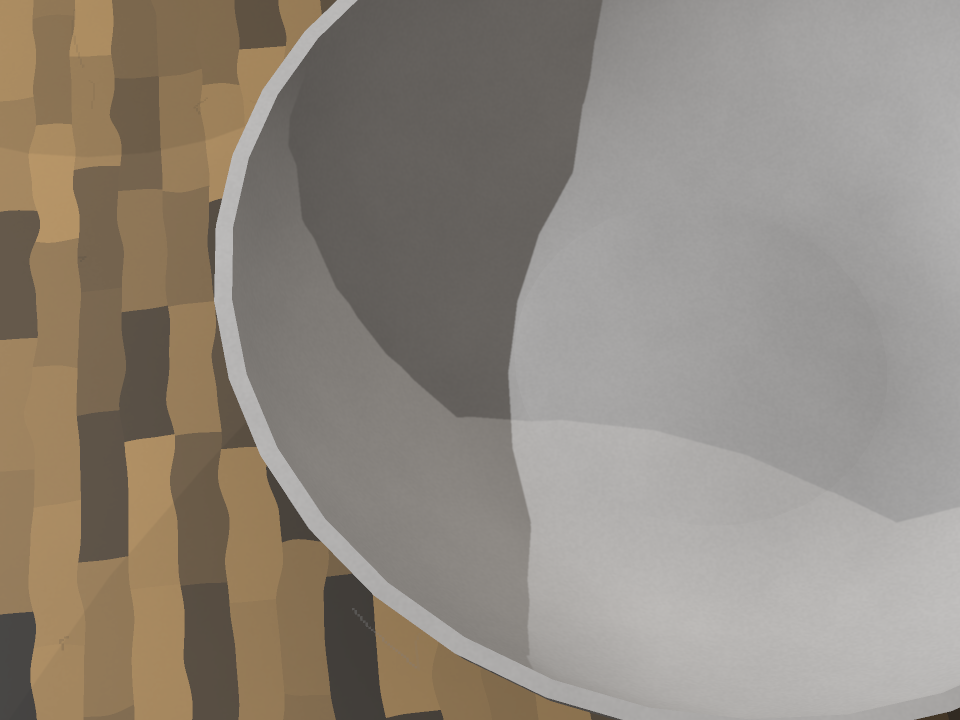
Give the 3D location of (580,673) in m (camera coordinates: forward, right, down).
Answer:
(0.289, 0.016, 0.050)

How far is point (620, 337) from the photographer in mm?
345

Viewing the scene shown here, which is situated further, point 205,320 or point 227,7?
point 227,7

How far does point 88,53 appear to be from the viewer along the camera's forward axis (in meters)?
0.383

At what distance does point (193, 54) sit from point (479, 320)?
92 millimetres

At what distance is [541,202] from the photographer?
1.180 ft

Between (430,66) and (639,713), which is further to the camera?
(430,66)

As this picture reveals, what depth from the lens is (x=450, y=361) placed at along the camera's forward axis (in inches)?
13.41

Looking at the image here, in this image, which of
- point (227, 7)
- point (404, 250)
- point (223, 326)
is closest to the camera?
point (223, 326)

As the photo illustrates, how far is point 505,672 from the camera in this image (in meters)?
0.270

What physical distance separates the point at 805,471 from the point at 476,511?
0.061 meters

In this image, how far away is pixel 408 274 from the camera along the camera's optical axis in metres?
0.345

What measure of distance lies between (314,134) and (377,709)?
0.106m

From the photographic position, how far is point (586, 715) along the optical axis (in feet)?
1.019

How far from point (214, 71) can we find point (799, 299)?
0.132 m

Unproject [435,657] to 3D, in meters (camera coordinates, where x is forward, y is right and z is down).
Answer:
(0.316, -0.008, 0.052)

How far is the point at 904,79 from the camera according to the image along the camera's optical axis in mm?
359

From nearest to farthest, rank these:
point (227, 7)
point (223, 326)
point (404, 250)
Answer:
point (223, 326), point (404, 250), point (227, 7)

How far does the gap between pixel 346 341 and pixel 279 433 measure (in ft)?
0.125

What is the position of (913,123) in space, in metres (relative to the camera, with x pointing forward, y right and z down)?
(0.358, 0.086, -0.047)

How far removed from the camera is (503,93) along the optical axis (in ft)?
1.181

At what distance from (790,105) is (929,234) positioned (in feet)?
0.127
